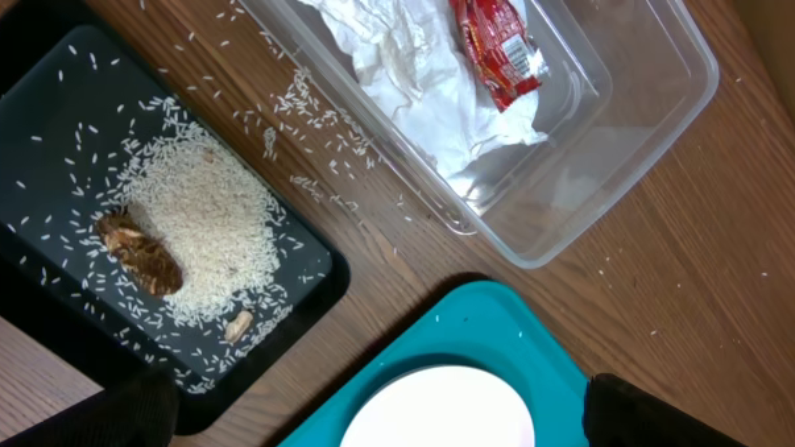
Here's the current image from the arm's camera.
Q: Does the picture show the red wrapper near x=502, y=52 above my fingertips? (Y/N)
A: Y.
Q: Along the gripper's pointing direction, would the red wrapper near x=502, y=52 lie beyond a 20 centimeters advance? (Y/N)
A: Y.
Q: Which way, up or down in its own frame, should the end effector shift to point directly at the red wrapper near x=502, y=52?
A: Up.
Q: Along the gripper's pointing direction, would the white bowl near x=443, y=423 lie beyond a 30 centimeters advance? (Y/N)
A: N.
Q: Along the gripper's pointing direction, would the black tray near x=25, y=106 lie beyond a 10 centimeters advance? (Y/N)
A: Y.
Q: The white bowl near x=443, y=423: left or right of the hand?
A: Right.
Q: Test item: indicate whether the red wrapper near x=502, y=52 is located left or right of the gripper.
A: Right.
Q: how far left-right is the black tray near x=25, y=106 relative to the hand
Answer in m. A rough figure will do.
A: Left: 0.24 meters.
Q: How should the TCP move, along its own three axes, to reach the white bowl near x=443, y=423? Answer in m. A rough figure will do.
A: Right: 0.05 meters, then down: 0.25 meters, then forward: 0.21 meters.
